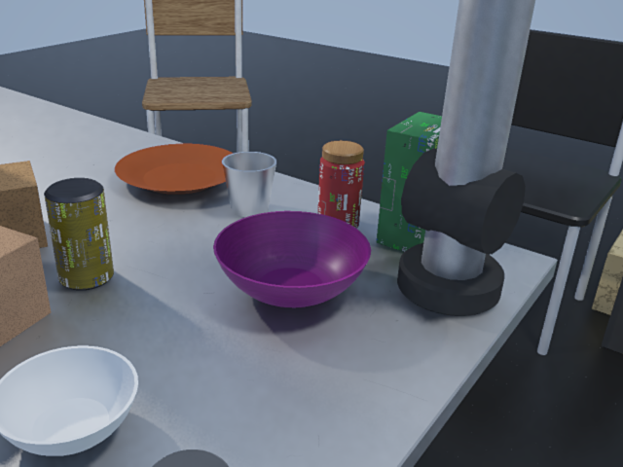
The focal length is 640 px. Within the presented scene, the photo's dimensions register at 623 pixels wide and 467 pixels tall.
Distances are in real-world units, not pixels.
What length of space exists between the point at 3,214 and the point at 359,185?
0.467m

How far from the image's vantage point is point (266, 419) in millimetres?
588

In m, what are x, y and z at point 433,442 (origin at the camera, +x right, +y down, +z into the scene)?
(0.306, 0.524, 1.627)

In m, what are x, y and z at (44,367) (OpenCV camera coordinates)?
(-0.248, 0.124, 0.590)

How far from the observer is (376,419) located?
0.595 meters

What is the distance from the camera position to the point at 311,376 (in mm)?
645

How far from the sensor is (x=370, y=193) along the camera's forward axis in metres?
2.966

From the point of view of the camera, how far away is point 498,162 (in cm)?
69.6

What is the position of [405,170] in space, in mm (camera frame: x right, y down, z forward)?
(120, -80, 829)

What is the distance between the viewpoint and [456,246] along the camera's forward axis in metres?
0.732

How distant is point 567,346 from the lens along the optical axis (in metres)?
2.001

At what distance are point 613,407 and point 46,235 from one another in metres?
1.564

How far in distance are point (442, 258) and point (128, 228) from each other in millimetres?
443

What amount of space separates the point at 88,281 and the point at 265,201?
296 mm

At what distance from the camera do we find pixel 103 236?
0.749 metres

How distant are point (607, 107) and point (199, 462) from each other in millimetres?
1911

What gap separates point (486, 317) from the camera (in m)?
0.748
